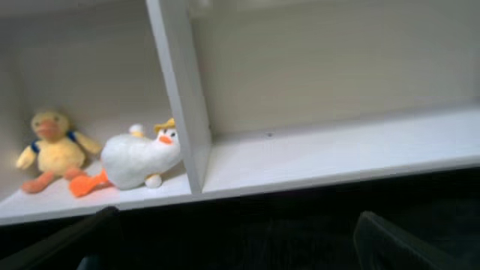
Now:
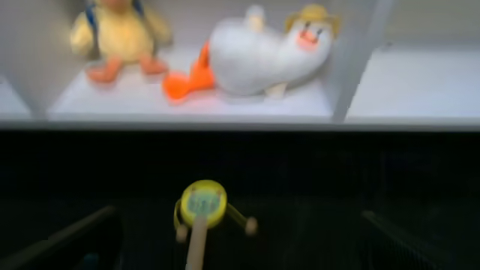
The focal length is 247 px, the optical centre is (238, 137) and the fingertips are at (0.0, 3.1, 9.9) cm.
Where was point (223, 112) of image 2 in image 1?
[110, 201]
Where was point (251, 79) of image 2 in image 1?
[127, 174]
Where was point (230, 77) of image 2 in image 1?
[112, 174]
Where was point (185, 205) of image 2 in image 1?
out of view
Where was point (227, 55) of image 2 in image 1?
[106, 158]
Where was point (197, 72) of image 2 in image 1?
[99, 175]
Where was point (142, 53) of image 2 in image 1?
[70, 167]
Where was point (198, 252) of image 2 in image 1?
out of view
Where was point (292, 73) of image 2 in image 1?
[156, 166]
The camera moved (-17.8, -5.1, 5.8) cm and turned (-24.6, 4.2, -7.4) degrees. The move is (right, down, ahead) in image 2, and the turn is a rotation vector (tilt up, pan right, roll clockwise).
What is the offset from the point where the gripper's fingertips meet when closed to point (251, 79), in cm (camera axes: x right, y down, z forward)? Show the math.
In image 1: (127, 174)
Lens distortion: small
Without the rotation = (127, 174) rotated by (24.6, -4.2, 7.4) degrees = (102, 48)
Disparity in x = 102 - 251 = -149 px
Pixels from centre = 102 - 238 = -136 px
Depth = (focal length · move right - pixels from centre · move ahead) / disparity = (247 · (-17.8) - (-136) · 5.8) / (-149) = (-4396.6 - (-788.8)) / (-149) = -3607.8 / (-149) = 24.2 cm
Right of the camera = (x - centre x) · depth / focal length = (251 - 238) · 24.2 / 247 = 1.3 cm
Down from the camera = (y - centre y) · depth / focal length = (79 - 137) · 24.2 / 247 = -5.7 cm
Offset = (right, down, depth) - fingertips = (1.3, -5.7, 24.2) - (0.0, 3.1, 9.9) = (1.3, -8.8, 14.3) cm
Between the fingers? no
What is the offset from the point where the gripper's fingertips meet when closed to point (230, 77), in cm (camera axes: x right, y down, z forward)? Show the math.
In image 1: (112, 174)
Lens distortion: small
Without the rotation = (112, 174) rotated by (24.6, -4.2, 7.4) degrees = (85, 45)
Disparity in x = 85 - 230 = -145 px
Pixels from centre = 85 - 238 = -153 px
Depth = (focal length · move right - pixels from centre · move ahead) / disparity = (247 · (-17.8) - (-153) · 5.8) / (-145) = (-4396.6 - (-887.4)) / (-145) = -3509.2 / (-145) = 24.2 cm
Right of the camera = (x - centre x) · depth / focal length = (230 - 238) · 24.2 / 247 = -0.8 cm
Down from the camera = (y - centre y) · depth / focal length = (77 - 137) · 24.2 / 247 = -5.9 cm
Offset = (right, down, depth) - fingertips = (-0.8, -5.9, 24.2) - (0.0, 3.1, 9.9) = (-0.8, -9.0, 14.3) cm
Between the fingers? no
